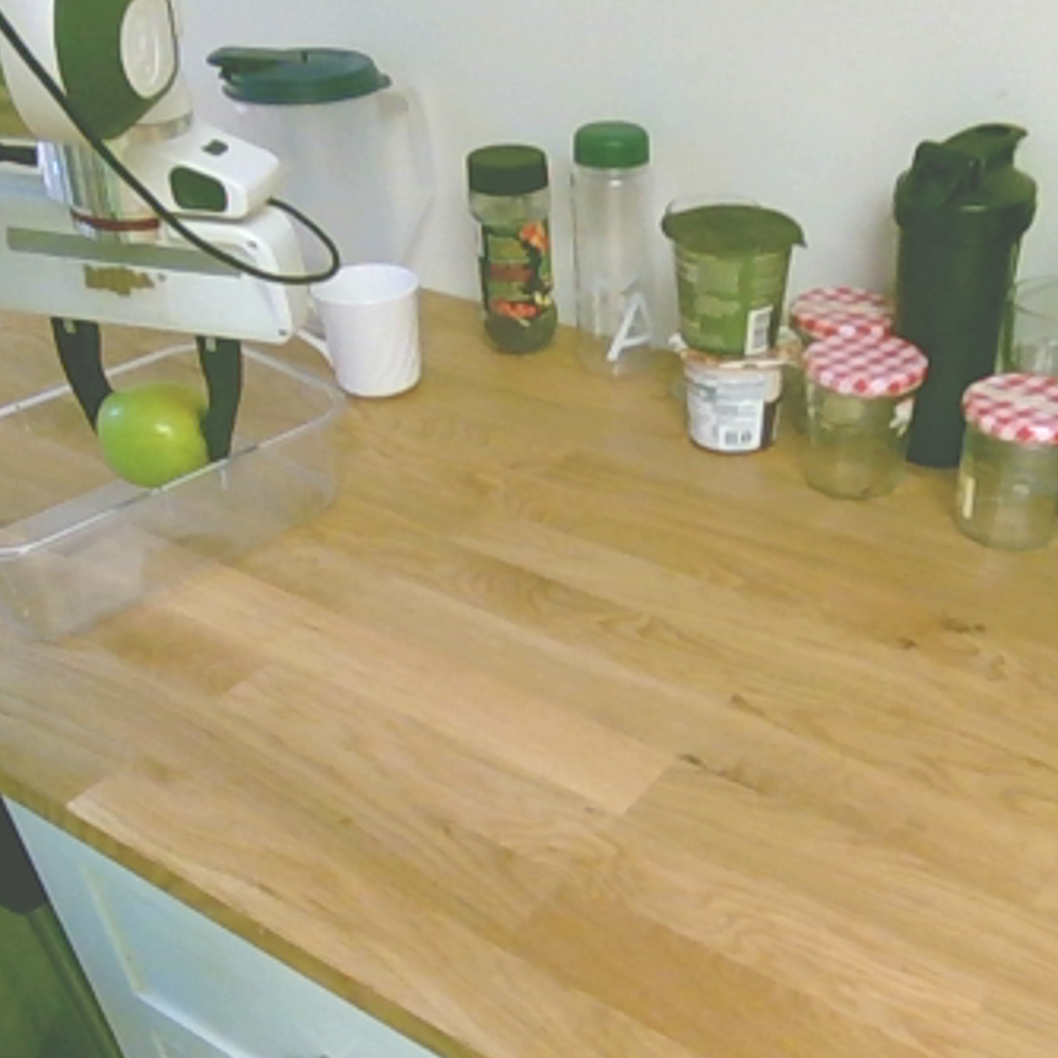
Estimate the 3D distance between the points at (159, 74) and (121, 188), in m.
0.08
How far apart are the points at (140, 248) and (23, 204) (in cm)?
6.8
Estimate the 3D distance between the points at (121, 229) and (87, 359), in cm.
10.5
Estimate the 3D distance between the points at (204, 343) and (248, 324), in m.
0.04
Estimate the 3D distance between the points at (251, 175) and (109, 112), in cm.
11.6
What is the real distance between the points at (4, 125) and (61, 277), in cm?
16.1
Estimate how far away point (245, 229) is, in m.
0.71
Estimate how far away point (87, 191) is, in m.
0.69
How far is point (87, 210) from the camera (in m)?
0.71
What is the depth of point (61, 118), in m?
0.59
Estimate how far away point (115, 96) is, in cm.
59.6
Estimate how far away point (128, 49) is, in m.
0.59
